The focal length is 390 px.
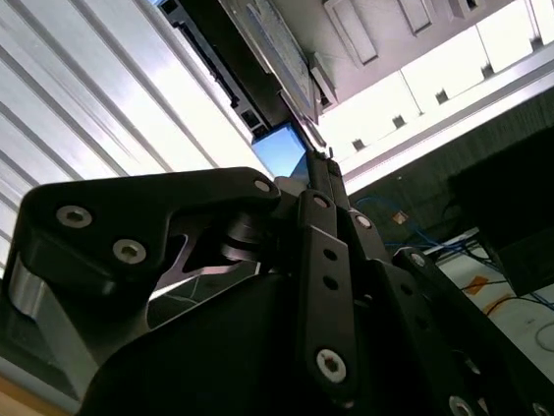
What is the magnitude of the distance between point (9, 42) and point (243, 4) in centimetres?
23.7

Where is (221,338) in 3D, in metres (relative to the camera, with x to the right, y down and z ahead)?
(-0.010, 0.023, 0.070)

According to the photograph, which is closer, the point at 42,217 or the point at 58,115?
the point at 42,217

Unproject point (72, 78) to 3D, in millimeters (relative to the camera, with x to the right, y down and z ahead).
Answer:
(-168, -107, 321)

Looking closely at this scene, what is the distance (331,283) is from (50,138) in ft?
1.152

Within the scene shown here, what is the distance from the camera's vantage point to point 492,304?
1442 millimetres

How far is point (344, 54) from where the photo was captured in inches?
11.58

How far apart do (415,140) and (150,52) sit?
0.775ft

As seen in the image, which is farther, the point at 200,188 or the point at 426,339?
the point at 200,188

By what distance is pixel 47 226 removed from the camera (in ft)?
0.237

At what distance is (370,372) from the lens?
2.92 inches

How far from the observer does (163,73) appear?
12.48 inches

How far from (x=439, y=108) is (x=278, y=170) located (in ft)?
0.688

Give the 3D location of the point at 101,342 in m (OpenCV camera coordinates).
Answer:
(-0.031, 0.023, 0.069)

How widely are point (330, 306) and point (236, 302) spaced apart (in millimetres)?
19

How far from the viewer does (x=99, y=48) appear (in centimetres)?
30.8

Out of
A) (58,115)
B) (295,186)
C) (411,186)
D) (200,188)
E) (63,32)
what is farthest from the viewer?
(411,186)

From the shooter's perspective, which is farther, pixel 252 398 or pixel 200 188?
pixel 200 188

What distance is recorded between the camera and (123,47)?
30.7 centimetres

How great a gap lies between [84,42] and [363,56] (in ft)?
0.714

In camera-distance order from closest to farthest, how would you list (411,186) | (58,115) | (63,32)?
(63,32)
(58,115)
(411,186)

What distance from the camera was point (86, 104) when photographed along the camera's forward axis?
1.096ft

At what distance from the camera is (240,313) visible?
7.6cm
